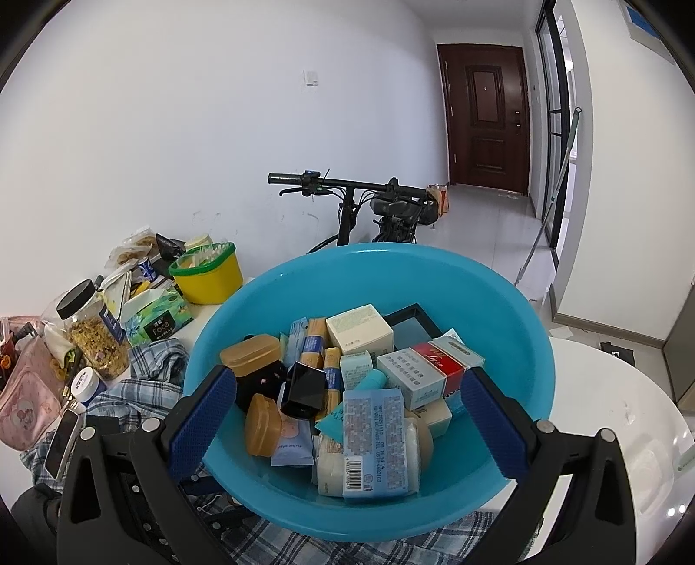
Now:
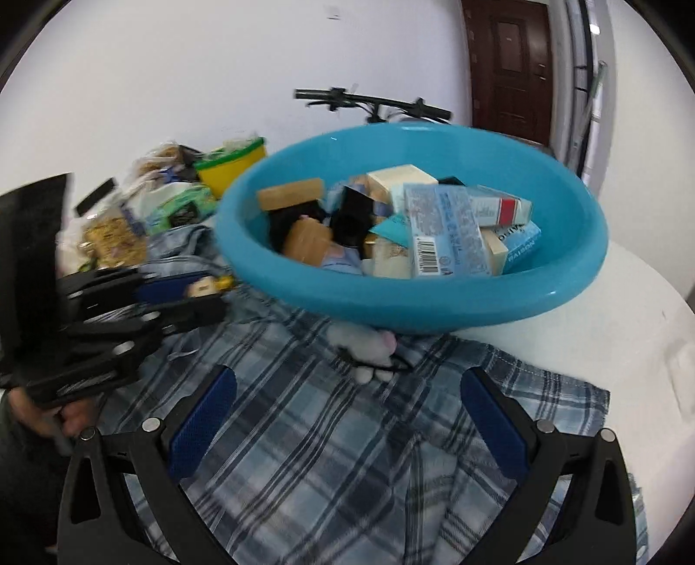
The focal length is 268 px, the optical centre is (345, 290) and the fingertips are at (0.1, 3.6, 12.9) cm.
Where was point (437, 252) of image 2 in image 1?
[363, 470]
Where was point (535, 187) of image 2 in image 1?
[491, 320]
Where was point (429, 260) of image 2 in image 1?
[355, 478]
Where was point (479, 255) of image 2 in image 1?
[400, 472]
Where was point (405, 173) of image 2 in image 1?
[362, 321]
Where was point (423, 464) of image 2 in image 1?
out of view
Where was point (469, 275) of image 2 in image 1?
[387, 492]
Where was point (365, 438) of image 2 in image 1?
out of view
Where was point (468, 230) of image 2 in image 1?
[394, 448]
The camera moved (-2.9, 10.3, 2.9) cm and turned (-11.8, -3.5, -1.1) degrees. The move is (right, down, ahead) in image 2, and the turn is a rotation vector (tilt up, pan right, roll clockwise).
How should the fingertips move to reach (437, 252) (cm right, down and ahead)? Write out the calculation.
Match in image 1: (363, 470)
Lens distortion: too large to triangulate
Depth ≈ 13.2 cm
Right of the camera ≈ 4.8 cm
Down from the camera ≈ -2.0 cm
From the fingertips = (right, down, depth) - fingertips = (4.8, -2.0, 13.2) - (0.1, 3.6, 12.9) = (4.7, -5.6, 0.3) cm
If I closed now, would that point be between the fingertips? no
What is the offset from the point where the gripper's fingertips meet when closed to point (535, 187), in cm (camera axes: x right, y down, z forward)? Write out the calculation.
Match in image 1: (491, 320)
Lens distortion: too large to triangulate
Depth ≈ 21.8 cm
Right of the camera ≈ 20.5 cm
Down from the camera ≈ -11.2 cm
From the fingertips = (right, down, depth) - fingertips = (20.5, -11.2, 21.8) - (0.1, 3.6, 12.9) = (20.4, -14.8, 8.9) cm
If I closed now, would that point be between the fingertips? no
